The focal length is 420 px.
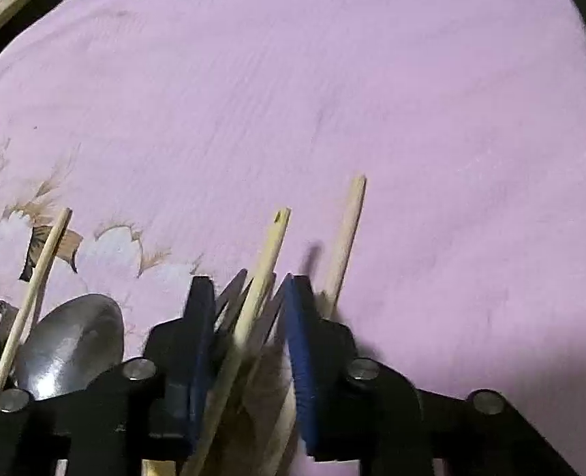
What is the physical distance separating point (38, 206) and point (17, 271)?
37mm

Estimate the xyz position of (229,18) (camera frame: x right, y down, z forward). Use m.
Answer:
(-0.037, -0.135, 0.232)

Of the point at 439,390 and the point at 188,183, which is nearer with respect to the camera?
the point at 439,390

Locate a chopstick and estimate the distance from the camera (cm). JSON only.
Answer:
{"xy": [269, 255], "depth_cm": 13.0}

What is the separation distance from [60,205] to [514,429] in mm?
201

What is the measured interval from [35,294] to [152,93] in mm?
125

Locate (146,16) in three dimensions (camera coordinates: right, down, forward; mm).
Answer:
(-101, -154, 252)

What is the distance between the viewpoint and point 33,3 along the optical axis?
1.631 feet

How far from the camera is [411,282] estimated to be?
13.6 centimetres

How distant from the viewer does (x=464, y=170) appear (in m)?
0.15

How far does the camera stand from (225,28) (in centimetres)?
22.7

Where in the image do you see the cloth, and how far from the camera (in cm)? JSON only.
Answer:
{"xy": [310, 64], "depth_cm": 19.7}

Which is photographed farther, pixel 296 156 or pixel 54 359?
pixel 296 156

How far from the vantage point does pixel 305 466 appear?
0.370 ft

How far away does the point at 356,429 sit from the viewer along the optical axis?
7.2 cm

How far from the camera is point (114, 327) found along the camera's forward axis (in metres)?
0.15

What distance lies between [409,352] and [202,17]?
23.1 centimetres

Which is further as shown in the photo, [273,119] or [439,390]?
[273,119]

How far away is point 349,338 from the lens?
97 millimetres
